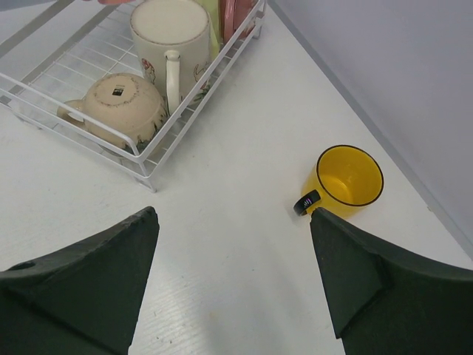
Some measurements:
> Sweeping right in the camera image, does the gripper travel away from or toward the yellow cup?
toward
> Would tapping the yellow cup from the left move it closer to the middle of the image?
no
> When a scanner sweeps this picture from top to bottom, does it reach the cream mug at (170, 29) earlier than the yellow cup?
yes
> If the photo is rotated 90 degrees clockwise, which ends up farther right: the yellow cup or the cream mug?
the cream mug
> With respect to the cream mug, does a leftward slide of the gripper in the camera image move it away from it or toward it?
toward it
